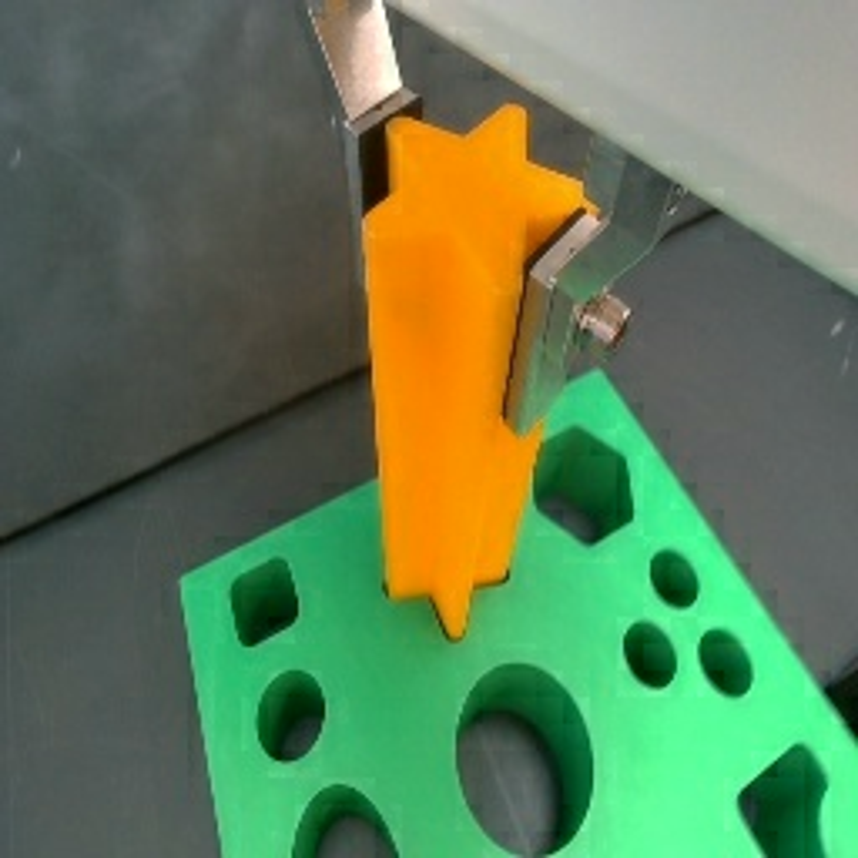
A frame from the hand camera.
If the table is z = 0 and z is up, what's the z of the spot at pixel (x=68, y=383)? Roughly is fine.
5 cm
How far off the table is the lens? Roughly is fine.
26 cm
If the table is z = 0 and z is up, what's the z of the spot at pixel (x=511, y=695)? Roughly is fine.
2 cm
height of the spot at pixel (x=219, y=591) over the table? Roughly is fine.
5 cm
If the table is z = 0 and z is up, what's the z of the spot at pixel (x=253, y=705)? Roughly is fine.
5 cm
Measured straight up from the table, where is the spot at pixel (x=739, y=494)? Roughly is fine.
0 cm
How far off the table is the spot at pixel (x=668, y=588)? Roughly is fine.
3 cm
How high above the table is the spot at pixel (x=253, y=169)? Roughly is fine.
9 cm
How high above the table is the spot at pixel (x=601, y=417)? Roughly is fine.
5 cm
